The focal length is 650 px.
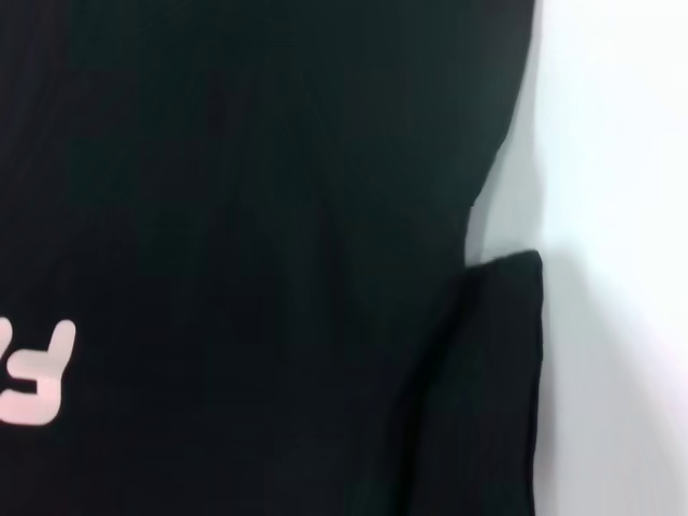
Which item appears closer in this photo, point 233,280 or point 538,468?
point 538,468

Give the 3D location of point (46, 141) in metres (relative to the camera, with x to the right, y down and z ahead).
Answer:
(-0.157, -0.061, 0.340)

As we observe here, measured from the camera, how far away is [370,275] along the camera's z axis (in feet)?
0.849

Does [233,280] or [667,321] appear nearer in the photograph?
[667,321]

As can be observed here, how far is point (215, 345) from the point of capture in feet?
0.885

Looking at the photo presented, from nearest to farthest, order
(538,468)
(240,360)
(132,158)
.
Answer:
(538,468) < (240,360) < (132,158)

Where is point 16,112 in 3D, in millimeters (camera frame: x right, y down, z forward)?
(-180, -79, 355)

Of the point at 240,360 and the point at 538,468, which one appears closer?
the point at 538,468

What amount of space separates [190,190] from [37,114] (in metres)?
0.114

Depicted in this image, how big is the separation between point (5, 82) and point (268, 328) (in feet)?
0.744

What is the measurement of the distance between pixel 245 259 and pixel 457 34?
0.442 feet

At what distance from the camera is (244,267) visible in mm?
278

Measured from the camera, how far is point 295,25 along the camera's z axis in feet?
1.037

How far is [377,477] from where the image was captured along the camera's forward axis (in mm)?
231

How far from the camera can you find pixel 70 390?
11.17 inches

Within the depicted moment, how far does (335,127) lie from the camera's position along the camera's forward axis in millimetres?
288

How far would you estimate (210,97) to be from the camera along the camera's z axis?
0.317 metres

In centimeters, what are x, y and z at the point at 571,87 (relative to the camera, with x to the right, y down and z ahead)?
(8.8, -6.8, 26.1)

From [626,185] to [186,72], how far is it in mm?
212

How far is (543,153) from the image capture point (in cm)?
25.5

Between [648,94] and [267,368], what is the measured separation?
0.182 m

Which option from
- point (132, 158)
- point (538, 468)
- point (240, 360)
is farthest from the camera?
point (132, 158)

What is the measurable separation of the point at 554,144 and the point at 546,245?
0.042m
